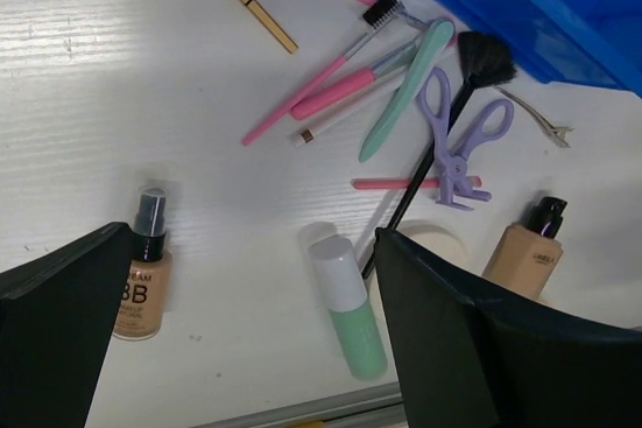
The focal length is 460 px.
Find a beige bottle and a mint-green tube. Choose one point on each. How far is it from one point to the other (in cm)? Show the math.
Beige bottle: pixel (527, 255), depth ≈ 35.0 cm
Mint-green tube: pixel (355, 327), depth ≈ 33.1 cm
Difference across the image ≈ 14.4 cm
Depth difference = 35.0 − 33.1 = 1.9 cm
Straight-line distance = √(difference across the image² + depth difference²) = √(14.4² + 1.9²) = 14.5 cm
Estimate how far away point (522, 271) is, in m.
0.353
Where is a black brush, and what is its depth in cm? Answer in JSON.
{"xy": [485, 57], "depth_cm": 31.6}
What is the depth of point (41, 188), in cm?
27.7
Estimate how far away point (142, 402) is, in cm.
34.2
